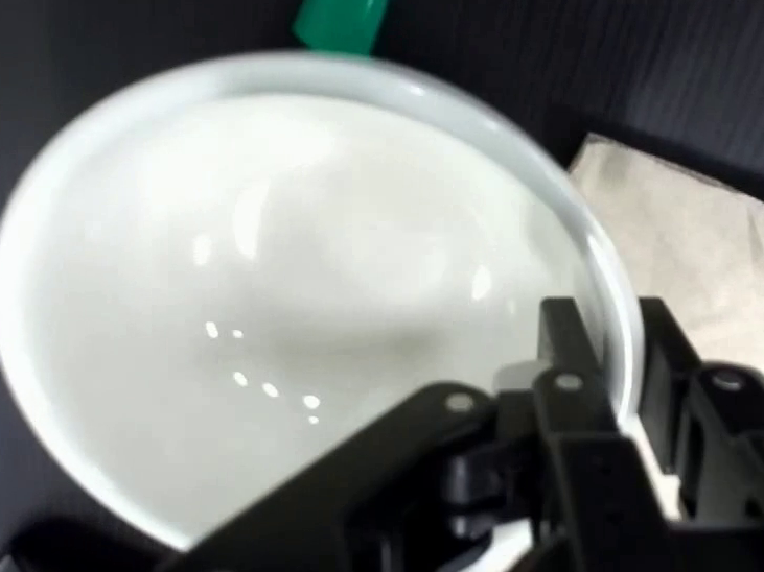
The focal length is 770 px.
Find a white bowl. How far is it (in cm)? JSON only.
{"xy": [292, 233], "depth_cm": 18.7}
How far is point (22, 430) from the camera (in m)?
0.245
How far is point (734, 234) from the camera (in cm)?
20.9
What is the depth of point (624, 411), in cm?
15.4
